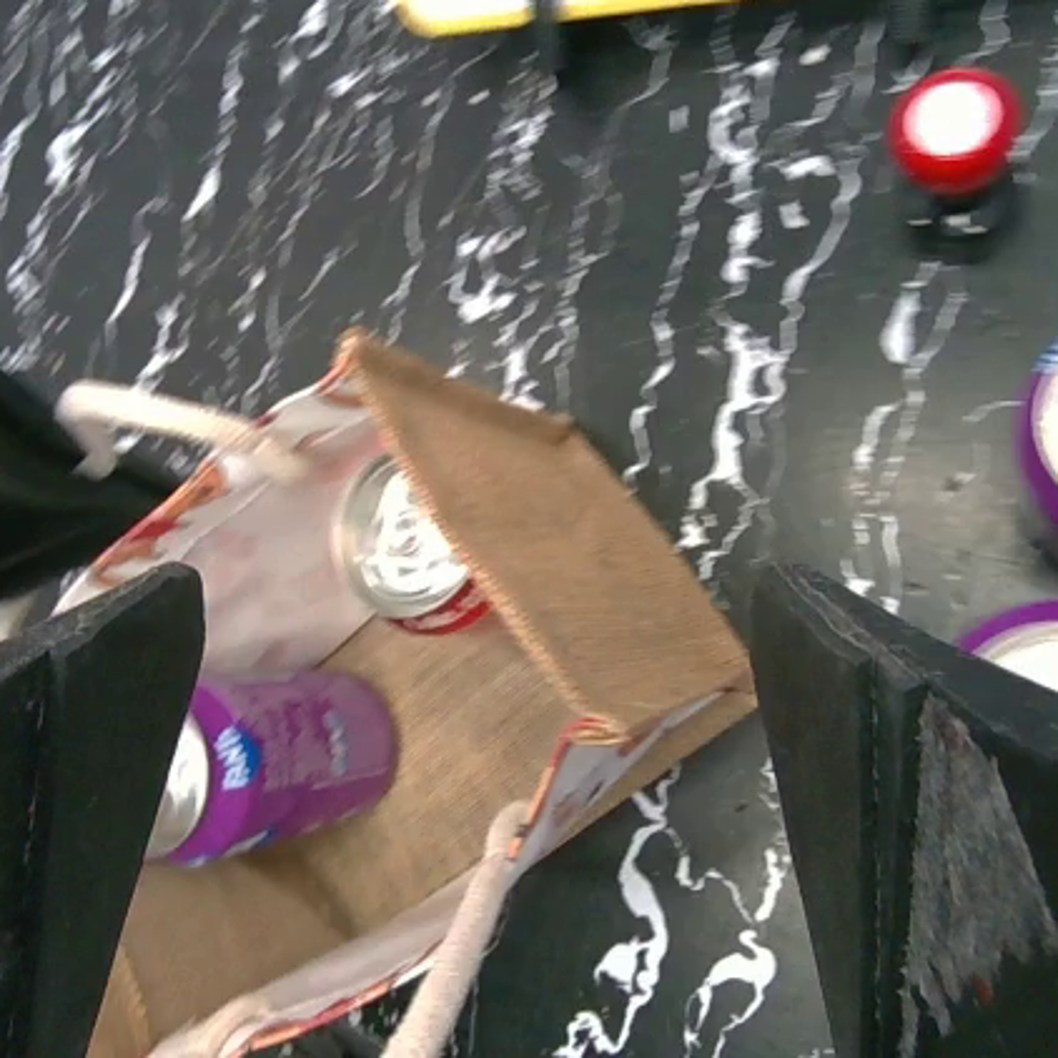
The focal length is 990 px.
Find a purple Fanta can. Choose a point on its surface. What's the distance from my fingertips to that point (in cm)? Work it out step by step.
Where the fingertips would meet: at (477, 577), depth ≈ 14.9 cm
Purple Fanta can: at (282, 758), depth ≈ 35.5 cm
Ahead = object depth - fingertip depth = 35.5 - 14.9 = 20.6 cm
Right of the fingertips ≈ -8.2 cm
Down from the fingertips ≈ 8.9 cm
Distance = √(ahead² + right² + down²) = √(20.6² + (-8.2)² + 8.9²) = 23.9 cm
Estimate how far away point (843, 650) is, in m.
0.11
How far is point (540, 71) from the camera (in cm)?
45.0
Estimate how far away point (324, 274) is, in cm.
48.6
